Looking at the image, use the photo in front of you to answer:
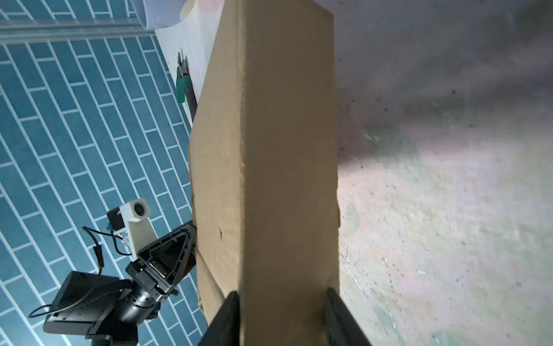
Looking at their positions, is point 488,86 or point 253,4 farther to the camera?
point 488,86

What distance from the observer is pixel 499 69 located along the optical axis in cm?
9.6

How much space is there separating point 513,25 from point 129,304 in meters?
0.467

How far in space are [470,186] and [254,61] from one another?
0.135 metres

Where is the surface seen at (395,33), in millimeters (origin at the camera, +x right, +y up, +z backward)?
(71, 78, -126)

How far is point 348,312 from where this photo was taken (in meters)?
0.076

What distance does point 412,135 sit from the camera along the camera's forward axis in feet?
0.443

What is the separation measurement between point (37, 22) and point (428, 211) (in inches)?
35.16

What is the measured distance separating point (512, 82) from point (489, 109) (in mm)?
12

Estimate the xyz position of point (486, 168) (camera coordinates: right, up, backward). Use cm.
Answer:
(11.3, 0.2, -10.9)

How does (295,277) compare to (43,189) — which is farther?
(43,189)

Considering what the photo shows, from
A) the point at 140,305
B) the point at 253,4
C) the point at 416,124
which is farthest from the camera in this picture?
the point at 140,305

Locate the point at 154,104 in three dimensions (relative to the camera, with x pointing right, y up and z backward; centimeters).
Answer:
(-39.7, 20.6, -68.7)

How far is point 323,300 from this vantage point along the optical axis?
0.088 m

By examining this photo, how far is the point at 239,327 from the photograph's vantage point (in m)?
0.079

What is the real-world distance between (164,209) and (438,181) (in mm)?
741

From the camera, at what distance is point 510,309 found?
0.118 meters

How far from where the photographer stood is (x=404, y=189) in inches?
5.91

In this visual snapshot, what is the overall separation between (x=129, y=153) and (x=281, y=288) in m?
0.731

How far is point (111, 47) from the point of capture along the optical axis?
638 millimetres

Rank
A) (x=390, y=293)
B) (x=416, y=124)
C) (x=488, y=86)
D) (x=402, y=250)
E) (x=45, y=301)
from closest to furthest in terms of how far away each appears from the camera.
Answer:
(x=488, y=86), (x=416, y=124), (x=402, y=250), (x=390, y=293), (x=45, y=301)

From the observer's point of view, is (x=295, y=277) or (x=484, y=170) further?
(x=484, y=170)

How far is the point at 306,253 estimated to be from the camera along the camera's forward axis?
0.282 ft
